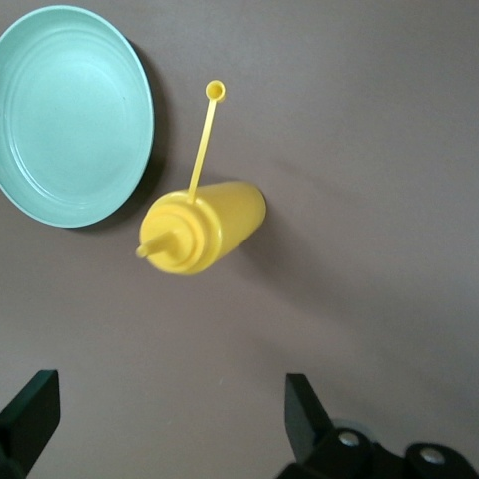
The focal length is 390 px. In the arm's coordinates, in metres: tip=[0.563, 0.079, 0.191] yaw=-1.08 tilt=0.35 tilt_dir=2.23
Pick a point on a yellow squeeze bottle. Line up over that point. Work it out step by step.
Yellow squeeze bottle: pixel (197, 224)
Where the gripper would land: (260, 271)
Error right in the image ≈ -0.007 m
Error up in the image ≈ 0.061 m
Image right, in the arm's axes = (cos(yaw), sin(yaw)) = (cos(-1.08), sin(-1.08)) = (0.471, -0.882)
Image up, in the arm's axes = (-sin(yaw), cos(yaw)) = (0.882, 0.471)
Move = error right × image right + error up × image up = -0.007 × (0.471, -0.882) + 0.061 × (0.882, 0.471) = (0.051, 0.035) m
Goal = tip + move = (0.563, 0.079) + (0.051, 0.035) = (0.614, 0.114) m
Length of the move = √(0.051² + 0.035²) = 0.062 m
Lined up before the move (within 0.02 m)? 0.062 ≥ 0.02, so no
